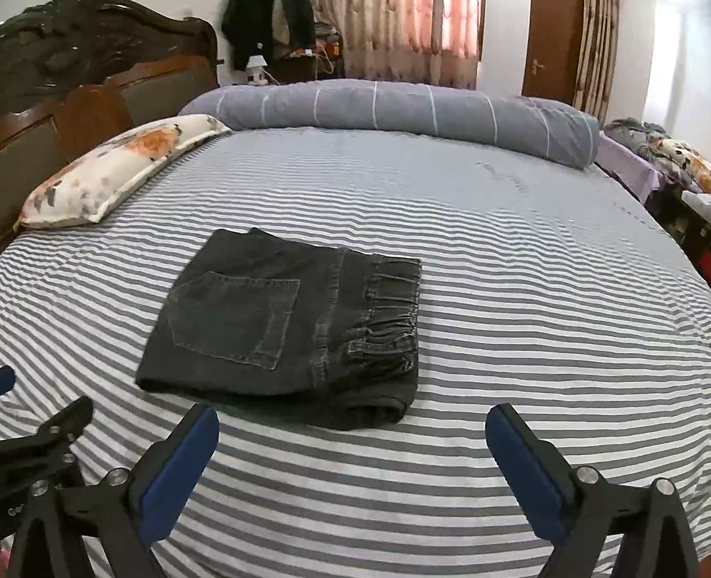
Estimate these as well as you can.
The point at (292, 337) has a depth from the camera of 30.2 centimetres.
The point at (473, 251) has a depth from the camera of 44.7 centimetres.
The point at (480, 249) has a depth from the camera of 45.3 centimetres.
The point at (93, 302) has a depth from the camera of 35.2 centimetres.
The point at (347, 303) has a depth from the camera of 32.0 centimetres.
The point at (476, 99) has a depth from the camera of 89.4 centimetres.
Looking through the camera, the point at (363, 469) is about 22.7 centimetres away.
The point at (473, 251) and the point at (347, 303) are 23.0 centimetres apart.
